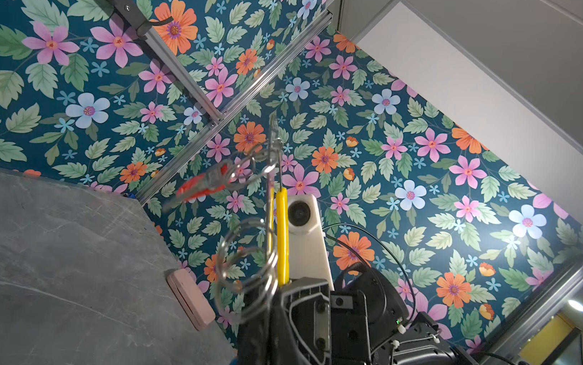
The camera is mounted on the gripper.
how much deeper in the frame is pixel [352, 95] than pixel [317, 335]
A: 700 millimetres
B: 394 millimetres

A: 700 millimetres

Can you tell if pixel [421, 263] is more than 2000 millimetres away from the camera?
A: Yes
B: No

B: No

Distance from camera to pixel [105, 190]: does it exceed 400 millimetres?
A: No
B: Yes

B: Yes

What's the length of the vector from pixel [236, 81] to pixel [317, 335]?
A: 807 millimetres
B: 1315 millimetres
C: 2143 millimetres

A: 807 millimetres

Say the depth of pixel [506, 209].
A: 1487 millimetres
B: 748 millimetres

B: 748 millimetres

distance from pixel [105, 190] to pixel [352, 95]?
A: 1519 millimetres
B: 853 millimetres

B: 853 millimetres

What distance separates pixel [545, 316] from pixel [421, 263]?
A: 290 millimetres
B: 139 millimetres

A: 290 millimetres

